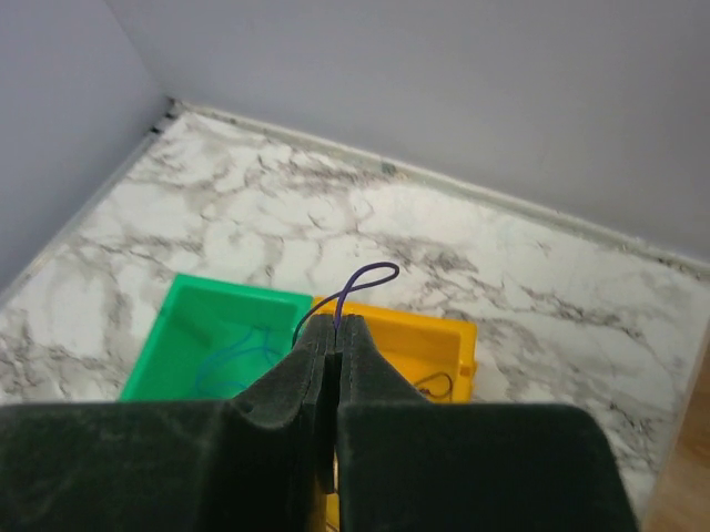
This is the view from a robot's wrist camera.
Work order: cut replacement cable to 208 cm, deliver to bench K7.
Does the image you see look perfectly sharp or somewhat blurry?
Somewhat blurry

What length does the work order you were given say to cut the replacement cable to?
208 cm

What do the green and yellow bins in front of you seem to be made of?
They seem to be made of plastic.

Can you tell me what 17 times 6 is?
102

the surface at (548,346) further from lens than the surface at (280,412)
Yep

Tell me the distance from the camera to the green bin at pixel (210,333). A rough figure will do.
16 inches

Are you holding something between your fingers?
Yes, a thin cable

